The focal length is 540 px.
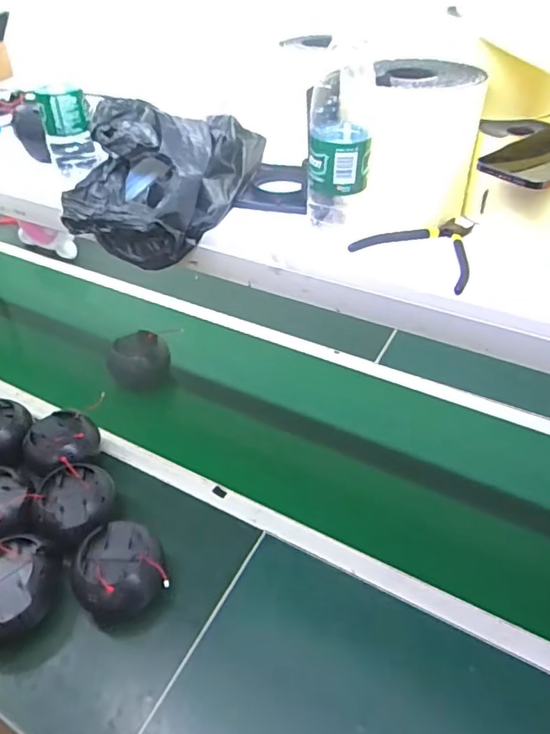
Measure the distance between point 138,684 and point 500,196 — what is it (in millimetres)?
742

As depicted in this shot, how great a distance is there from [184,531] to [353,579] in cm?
28.0

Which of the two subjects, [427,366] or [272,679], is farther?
[427,366]

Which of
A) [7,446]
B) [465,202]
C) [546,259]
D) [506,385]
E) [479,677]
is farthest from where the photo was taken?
[506,385]

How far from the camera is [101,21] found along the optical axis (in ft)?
4.28

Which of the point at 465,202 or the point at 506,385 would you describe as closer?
the point at 465,202

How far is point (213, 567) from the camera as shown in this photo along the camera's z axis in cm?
83.9

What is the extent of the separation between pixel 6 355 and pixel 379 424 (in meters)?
1.16

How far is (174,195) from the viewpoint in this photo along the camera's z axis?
594 mm

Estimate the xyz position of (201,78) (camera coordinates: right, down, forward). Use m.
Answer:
(-0.184, -0.727, 1.326)

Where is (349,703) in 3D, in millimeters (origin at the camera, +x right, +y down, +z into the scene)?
(94, 428, 703)

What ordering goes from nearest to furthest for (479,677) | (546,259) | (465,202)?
(546,259) → (465,202) → (479,677)

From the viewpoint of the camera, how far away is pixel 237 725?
69.1 cm

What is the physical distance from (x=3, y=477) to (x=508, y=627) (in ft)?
2.61

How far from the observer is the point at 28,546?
78.8 centimetres

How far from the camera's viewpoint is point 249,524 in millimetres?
896

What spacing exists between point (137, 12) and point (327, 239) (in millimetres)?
1078

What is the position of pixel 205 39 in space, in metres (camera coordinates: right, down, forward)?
(-0.171, -0.805, 1.292)

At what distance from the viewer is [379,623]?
2.535 ft

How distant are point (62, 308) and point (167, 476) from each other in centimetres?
96.6

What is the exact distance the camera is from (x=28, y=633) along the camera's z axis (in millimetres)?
781

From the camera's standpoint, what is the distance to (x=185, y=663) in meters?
0.74

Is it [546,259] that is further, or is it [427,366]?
[427,366]
